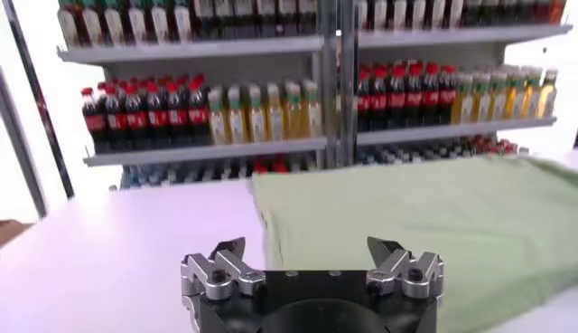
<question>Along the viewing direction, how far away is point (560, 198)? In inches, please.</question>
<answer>About 18.7 inches</answer>
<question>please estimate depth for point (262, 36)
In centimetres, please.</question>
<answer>About 105.9 centimetres</answer>
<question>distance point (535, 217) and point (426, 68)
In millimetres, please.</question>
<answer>About 901 millimetres</answer>
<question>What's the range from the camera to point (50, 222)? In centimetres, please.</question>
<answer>About 48.1 centimetres</answer>
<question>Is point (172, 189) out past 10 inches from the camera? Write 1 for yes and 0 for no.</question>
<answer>1</answer>
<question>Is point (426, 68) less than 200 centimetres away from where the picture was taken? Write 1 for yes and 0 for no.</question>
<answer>1</answer>
